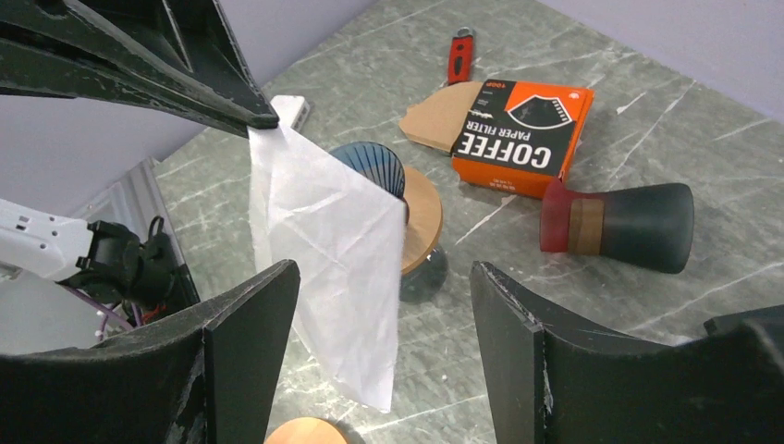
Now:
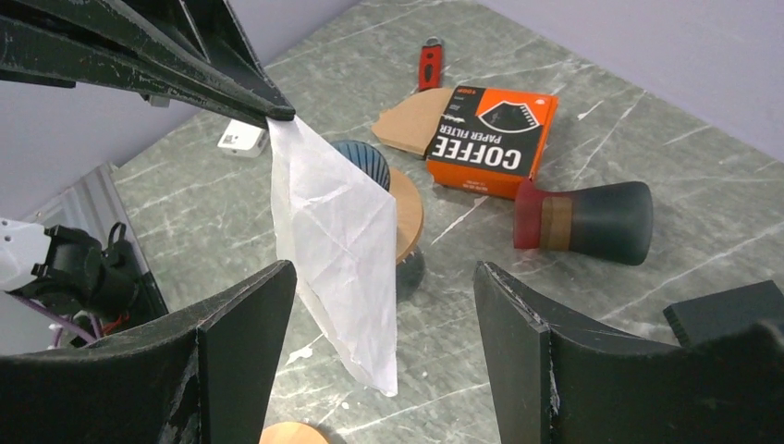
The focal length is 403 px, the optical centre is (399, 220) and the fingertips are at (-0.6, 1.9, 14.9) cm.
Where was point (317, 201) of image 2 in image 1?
[302, 211]
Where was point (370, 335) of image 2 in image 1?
[361, 349]
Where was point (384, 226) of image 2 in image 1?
[386, 233]
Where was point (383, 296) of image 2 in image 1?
[380, 307]
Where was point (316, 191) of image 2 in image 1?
[302, 200]
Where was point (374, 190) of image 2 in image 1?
[376, 195]
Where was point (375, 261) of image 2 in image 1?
[372, 271]
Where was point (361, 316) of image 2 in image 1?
[351, 331]
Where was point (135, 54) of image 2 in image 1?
[116, 66]
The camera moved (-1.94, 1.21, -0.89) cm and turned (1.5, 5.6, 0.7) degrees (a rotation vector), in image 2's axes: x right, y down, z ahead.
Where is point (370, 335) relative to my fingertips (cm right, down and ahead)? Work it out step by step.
Match in image 1: (361, 349)
Lens distortion: small
Corrected for the turn = (361, 349) rotated by (-1.5, -5.6, -0.7) degrees = (322, 363)
Disparity in x = 322 - 370 = -48 px
Pixels from centre = 322 - 399 = -77 px
Depth = (focal length * move right - pixels from centre * move ahead) / disparity = (403 * (-1.94) - (-77) * (-0.89)) / (-48) = (-781.82 - 68.53) / (-48) = -850.35 / (-48) = 17.7 cm
Right of the camera = (x - centre x) * depth / focal length = (370 - 399) * 17.7 / 403 = -1.3 cm
Down from the camera = (y - centre y) * depth / focal length = (335 - 220) * 17.7 / 403 = 5.1 cm
Offset = (right, down, depth) - fingertips = (-1.3, 5.1, 17.7) - (-0.6, 1.9, 14.9) = (-0.7, 3.2, 2.8) cm
Between the fingers? no
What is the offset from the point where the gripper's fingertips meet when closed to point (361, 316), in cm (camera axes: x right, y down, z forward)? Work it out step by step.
Match in image 1: (351, 331)
Lens distortion: small
Corrected for the turn = (351, 331) rotated by (-1.5, -5.6, -0.7) degrees = (311, 345)
Disparity in x = 311 - 361 = -50 px
Pixels from centre = 311 - 399 = -88 px
Depth = (focal length * move right - pixels from centre * move ahead) / disparity = (403 * (-1.94) - (-88) * (-0.89)) / (-50) = (-781.82 - 78.32) / (-50) = -860.14 / (-50) = 17.2 cm
Right of the camera = (x - centre x) * depth / focal length = (361 - 399) * 17.2 / 403 = -1.6 cm
Down from the camera = (y - centre y) * depth / focal length = (316 - 220) * 17.2 / 403 = 4.1 cm
Offset = (right, down, depth) - fingertips = (-1.6, 4.1, 17.2) - (-0.6, 1.9, 14.9) = (-1.0, 2.2, 2.3) cm
Between the fingers? no
